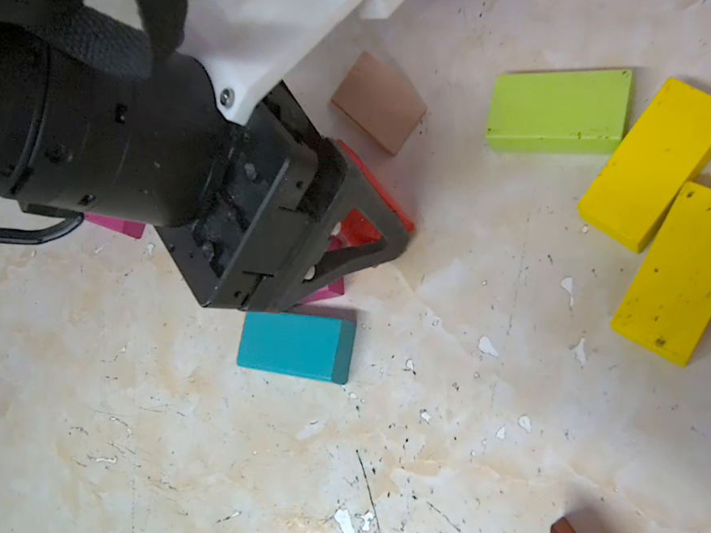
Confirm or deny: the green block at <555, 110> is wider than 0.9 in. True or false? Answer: true
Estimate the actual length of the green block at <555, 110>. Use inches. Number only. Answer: 2.4
